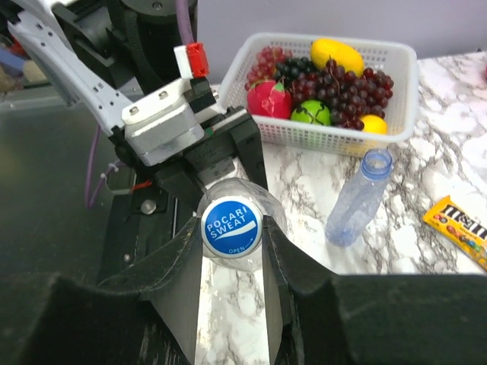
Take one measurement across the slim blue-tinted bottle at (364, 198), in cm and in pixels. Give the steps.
Physical span ≈ 5.1 cm
Opposite edges: (342, 188), (379, 205)
Span in pixels = √((379 - 342)² + (205 - 188)²) = 41 px
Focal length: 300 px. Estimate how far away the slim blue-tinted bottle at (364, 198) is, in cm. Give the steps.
Distance from the camera = focal length · physical span / span in pixels = 300 · 5.1 / 41 = 37.3 cm
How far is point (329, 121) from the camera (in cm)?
55.0
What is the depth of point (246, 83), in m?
0.644
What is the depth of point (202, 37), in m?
0.679
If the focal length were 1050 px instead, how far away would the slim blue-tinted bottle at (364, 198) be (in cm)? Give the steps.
Distance from the camera = focal length · physical span / span in pixels = 1050 · 5.1 / 41 = 130.6 cm
